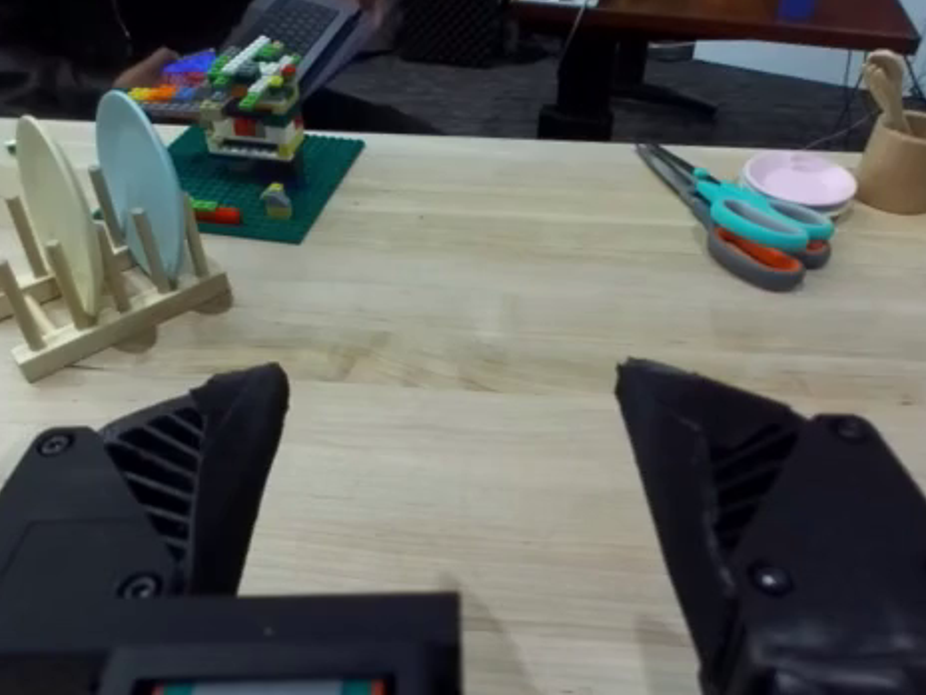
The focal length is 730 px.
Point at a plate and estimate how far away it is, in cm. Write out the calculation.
Location: (54, 202)
Edge pixels: (24, 119), (96, 311)
Apparent span = √((96 - 24)² + (311 - 119)²) = 205 px
Real span ≈ 10.9 cm
Depth = focal length × real span / apparent span = 730 × 10.9 / 205 = 38.8 cm
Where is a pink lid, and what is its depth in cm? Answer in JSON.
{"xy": [791, 176], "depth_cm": 56.3}
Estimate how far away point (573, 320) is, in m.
0.45
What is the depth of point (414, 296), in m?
0.47
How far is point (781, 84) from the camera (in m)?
2.94
